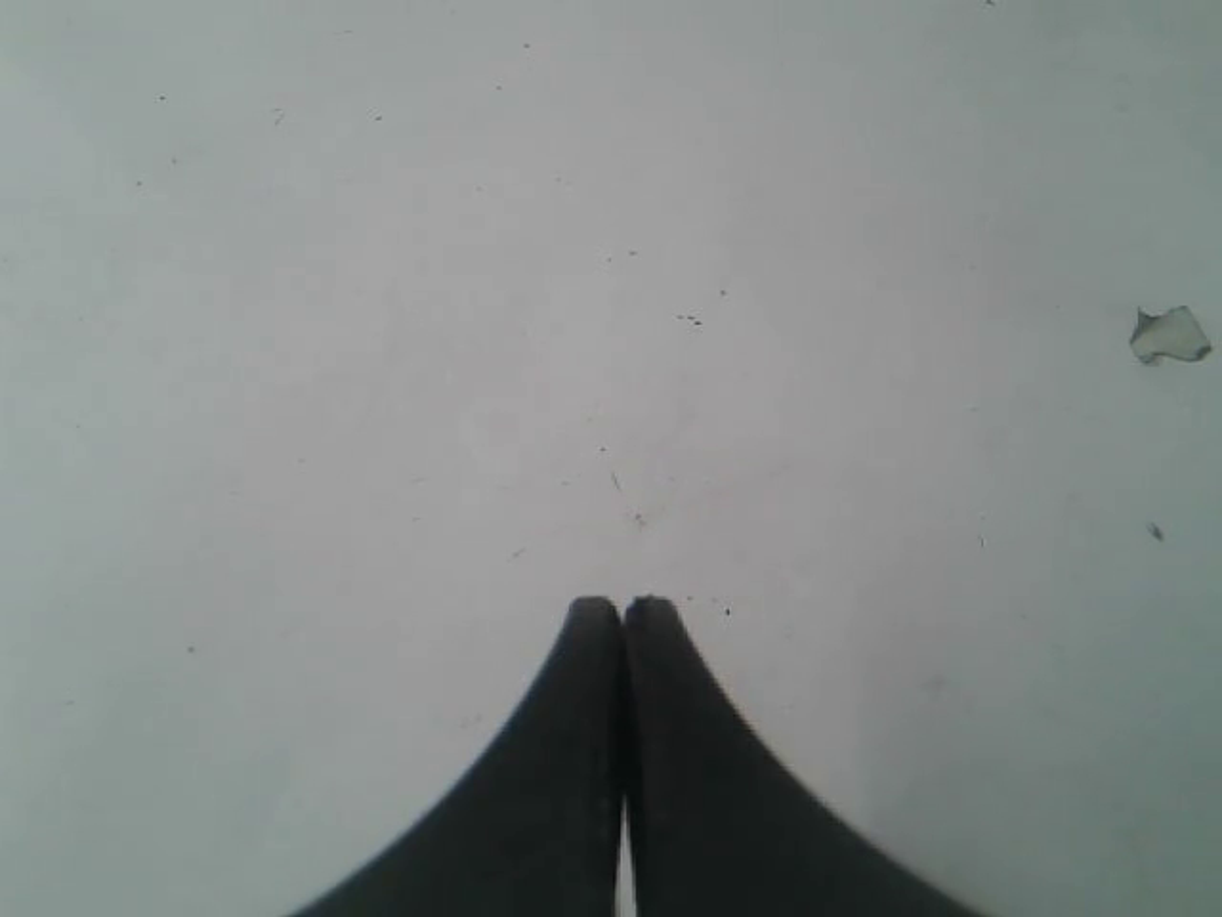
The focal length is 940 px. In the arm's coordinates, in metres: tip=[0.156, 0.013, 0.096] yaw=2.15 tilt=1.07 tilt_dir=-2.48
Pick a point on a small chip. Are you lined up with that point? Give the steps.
Small chip: pixel (1169, 337)
Where the gripper would land if lowered vertically: (695, 914)
Offset right in the picture: about 0.148 m
Offset up in the picture: about 0.144 m
Picture right, in the arm's axes = (cos(yaw), sin(yaw)) = (cos(2.15), sin(2.15)) = (-0.547, 0.837)
Picture up, in the arm's axes = (-sin(yaw), cos(yaw)) = (-0.837, -0.547)
Move = offset right * picture right + offset up * picture up = 0.148 * (-0.547, 0.837) + 0.144 * (-0.837, -0.547) = (-0.201, 0.045) m
New position = tip + move = (0.156, 0.013) + (-0.201, 0.045) = (-0.045, 0.058) m
Length of the move = sqrt((-0.201)^2 + 0.045^2) = 0.206 m
Lined up (within 0.02 m)? 0.206 >= 0.02, so no
